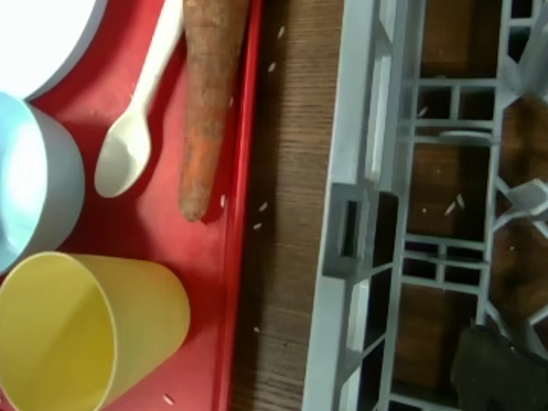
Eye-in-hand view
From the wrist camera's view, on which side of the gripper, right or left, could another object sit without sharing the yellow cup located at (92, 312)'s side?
Right
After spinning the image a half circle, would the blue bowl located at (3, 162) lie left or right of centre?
Right
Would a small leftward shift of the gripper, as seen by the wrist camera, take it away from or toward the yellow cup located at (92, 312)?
Toward
